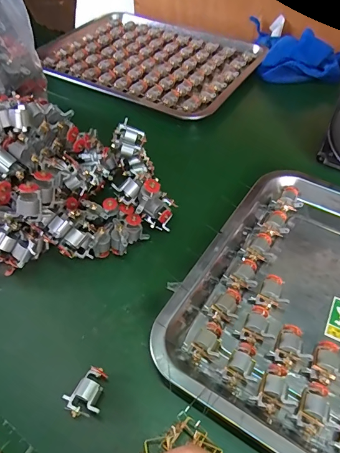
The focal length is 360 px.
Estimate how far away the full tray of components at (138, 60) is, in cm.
60.3
